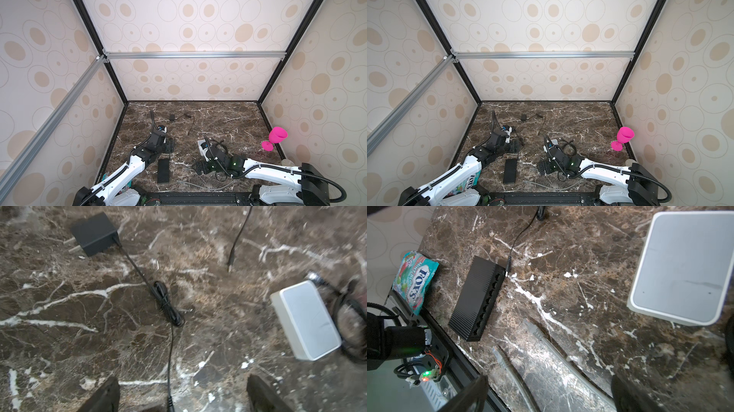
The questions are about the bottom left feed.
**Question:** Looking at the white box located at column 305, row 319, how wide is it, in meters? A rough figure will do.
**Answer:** 0.08 m wide.

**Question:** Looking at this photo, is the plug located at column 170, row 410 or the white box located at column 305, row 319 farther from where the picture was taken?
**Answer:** The farther one is the white box.

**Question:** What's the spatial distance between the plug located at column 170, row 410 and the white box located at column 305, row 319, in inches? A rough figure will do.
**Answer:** The distance is about 9 in.

